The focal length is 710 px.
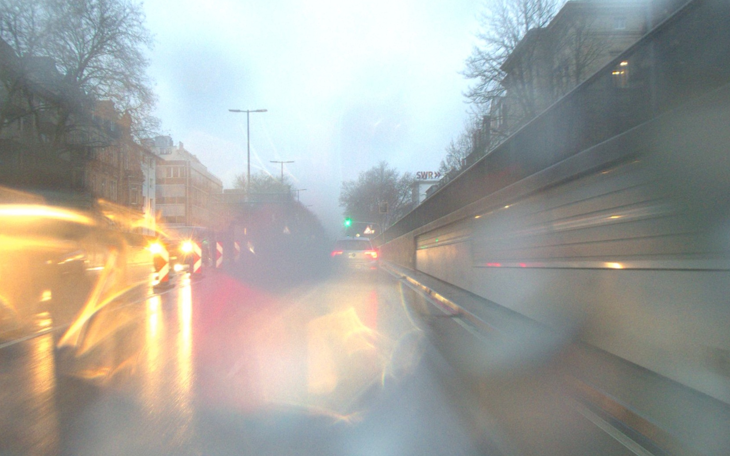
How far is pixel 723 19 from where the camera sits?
241 inches

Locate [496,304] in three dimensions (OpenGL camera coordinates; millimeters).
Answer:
(2619, -1444, -14270)

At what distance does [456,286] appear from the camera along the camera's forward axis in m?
19.3

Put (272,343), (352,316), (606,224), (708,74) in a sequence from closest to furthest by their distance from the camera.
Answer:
(708,74) < (606,224) < (352,316) < (272,343)

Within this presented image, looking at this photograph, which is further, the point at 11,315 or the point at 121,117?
the point at 121,117

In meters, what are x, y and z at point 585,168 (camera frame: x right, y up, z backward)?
(2.65, 0.68, -8.65)

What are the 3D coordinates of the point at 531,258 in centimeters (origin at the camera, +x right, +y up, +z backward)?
(268, -47, -1158)

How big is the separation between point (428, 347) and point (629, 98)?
4.02 meters

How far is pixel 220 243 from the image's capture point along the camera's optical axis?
95.1 ft

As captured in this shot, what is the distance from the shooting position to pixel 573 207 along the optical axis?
9467 millimetres

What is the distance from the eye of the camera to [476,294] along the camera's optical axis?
1607 cm

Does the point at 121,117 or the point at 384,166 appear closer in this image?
the point at 121,117

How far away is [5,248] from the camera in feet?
32.6

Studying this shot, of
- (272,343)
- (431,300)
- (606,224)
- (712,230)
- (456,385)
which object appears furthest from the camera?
(272,343)

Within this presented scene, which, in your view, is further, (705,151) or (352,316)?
(352,316)

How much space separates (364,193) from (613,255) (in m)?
64.9

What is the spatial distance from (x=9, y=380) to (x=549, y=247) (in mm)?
7901

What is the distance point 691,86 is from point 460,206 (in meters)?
13.0

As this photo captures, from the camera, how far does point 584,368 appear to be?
7738 millimetres

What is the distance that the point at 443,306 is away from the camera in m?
15.8

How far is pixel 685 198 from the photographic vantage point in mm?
6442

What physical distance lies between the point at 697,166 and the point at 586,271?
2.83 metres

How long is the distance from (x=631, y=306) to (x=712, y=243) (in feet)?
5.76
